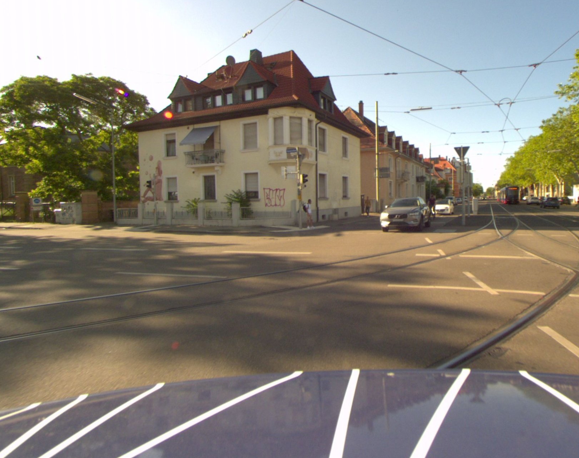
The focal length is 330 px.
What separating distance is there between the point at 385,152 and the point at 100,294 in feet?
110

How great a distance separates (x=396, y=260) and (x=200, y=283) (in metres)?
4.36

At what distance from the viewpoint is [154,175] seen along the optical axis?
2430cm

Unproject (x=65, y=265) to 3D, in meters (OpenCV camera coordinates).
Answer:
(-5.93, 0.95, 10.57)

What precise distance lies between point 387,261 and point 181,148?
21.9m

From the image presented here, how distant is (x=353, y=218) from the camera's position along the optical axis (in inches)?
1033

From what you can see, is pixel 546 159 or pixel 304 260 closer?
pixel 304 260

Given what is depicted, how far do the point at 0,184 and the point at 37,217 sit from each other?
24.4 metres

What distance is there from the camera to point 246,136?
22634 mm

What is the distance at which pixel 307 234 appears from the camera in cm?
1669

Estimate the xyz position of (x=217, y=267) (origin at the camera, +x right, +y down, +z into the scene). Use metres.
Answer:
(-1.71, 0.95, 8.99)

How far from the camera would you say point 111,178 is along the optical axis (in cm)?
3108

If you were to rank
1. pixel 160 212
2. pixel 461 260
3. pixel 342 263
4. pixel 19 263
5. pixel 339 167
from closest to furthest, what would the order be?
pixel 461 260
pixel 342 263
pixel 19 263
pixel 339 167
pixel 160 212

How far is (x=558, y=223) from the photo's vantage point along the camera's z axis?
14.5m

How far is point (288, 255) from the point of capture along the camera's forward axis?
1012 cm

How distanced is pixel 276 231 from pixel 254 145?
7150mm

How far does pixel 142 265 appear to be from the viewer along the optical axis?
980 cm

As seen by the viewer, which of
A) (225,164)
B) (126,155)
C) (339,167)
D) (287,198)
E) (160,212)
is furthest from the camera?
(126,155)

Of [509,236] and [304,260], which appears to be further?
[509,236]

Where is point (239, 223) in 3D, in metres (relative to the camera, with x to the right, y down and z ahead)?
(-2.77, -0.35, 20.73)

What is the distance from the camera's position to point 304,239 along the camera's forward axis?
47.4 ft

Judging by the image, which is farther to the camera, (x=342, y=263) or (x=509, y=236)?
(x=509, y=236)

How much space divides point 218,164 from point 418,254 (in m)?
17.6
